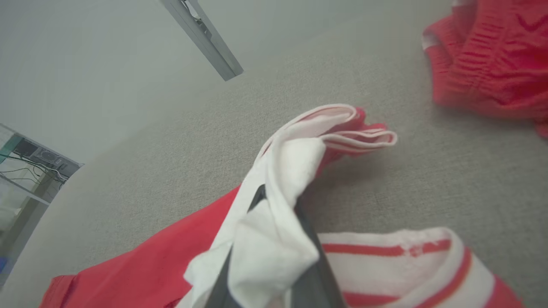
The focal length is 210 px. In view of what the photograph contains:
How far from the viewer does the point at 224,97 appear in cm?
31.1

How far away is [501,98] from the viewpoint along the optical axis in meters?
0.099

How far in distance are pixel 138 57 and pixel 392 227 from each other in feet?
2.403

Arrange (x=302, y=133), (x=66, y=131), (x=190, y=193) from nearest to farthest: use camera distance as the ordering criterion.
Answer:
(x=302, y=133) < (x=190, y=193) < (x=66, y=131)

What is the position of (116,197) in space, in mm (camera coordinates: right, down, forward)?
(-228, 65, 299)

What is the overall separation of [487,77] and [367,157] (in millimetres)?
73

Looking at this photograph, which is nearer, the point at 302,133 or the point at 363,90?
the point at 302,133

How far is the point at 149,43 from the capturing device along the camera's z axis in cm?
56.0

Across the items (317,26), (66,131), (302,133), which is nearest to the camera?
(302,133)

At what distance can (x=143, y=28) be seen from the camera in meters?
0.529

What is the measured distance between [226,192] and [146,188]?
146 mm

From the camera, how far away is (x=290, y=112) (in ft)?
0.682

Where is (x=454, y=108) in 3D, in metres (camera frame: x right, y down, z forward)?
(0.116, -0.029, 0.130)

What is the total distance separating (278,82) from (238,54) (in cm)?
40.1

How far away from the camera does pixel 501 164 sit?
0.103 metres

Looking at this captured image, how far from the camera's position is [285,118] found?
20.6 centimetres

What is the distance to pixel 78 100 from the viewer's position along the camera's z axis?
0.718 metres

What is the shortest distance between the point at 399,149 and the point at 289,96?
127mm

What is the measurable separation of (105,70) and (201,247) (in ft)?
2.417

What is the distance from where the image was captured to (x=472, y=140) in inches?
4.55

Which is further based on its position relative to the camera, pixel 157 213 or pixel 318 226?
pixel 157 213

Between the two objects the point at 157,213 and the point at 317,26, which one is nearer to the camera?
the point at 157,213

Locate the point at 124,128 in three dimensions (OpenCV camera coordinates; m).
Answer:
(-0.600, -0.101, 0.832)
